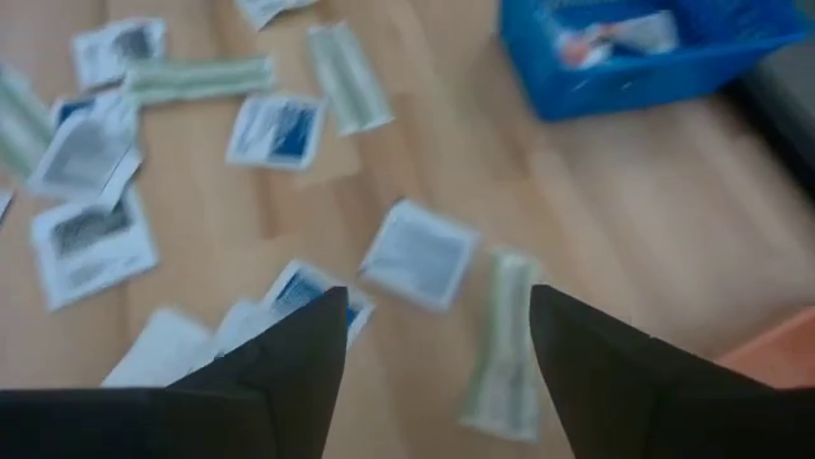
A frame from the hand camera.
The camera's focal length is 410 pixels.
Right or left? Which way must the blue-printed packet @ (x=278, y=121) be moved for it to appear horizontally centred in the photo? right
State whether the gripper appears to the left or right of the white printed square packet @ (x=117, y=45) in the photo. right
To get to the white printed square packet @ (x=117, y=45), what vertical direction in the photo does the blue-printed packet @ (x=278, y=121) need to move in? up
Quick check: if the gripper pushes 0.5 m straight ahead, do the fingertips stop short of the white printed square packet @ (x=117, y=45)? Reply YES or NO. NO
Does forward motion of 0.1 m put the gripper's fingertips on the far side of the point level with the blue-printed packet @ (x=278, y=121)? Reply YES or NO. NO
